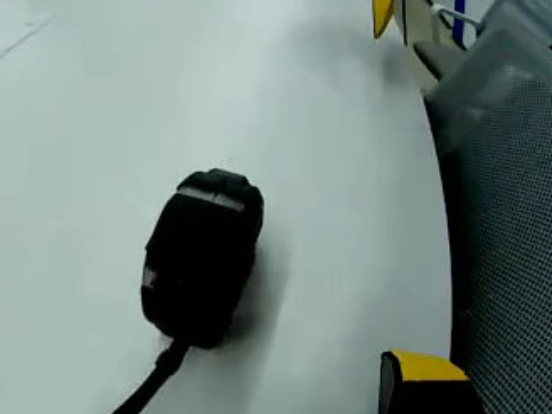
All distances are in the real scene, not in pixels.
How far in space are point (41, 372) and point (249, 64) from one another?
378 mm

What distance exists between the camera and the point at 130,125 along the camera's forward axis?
12.15 inches

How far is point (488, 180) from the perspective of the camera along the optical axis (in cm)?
29.9

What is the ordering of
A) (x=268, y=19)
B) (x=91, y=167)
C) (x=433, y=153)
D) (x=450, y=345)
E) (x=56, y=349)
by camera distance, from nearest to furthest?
(x=56, y=349) → (x=450, y=345) → (x=91, y=167) → (x=433, y=153) → (x=268, y=19)

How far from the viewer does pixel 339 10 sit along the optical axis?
1.890 ft

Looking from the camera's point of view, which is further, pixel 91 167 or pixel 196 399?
pixel 91 167

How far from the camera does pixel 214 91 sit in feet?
1.17

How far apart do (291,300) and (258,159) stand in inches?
5.09

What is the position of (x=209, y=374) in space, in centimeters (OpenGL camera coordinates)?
(-3.4, -9.7, -18.8)

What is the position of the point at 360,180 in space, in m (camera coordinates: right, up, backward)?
(0.076, 0.022, -0.308)

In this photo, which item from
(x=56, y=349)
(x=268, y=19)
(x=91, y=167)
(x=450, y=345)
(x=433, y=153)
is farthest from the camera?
(x=268, y=19)

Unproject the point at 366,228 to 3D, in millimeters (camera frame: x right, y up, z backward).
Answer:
(72, -17, -279)

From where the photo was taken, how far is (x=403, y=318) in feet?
0.78

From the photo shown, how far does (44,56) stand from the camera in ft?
1.24

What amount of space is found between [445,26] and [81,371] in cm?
364.8

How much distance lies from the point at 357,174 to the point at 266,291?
0.14 metres

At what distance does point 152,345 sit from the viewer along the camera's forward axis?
193 millimetres

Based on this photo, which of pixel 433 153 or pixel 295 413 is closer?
pixel 295 413

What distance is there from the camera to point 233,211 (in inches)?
6.08

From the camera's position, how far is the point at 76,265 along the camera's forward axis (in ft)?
0.70

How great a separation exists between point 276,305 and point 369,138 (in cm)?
20.1

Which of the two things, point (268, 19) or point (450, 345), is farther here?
point (268, 19)

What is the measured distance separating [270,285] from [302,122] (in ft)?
0.58
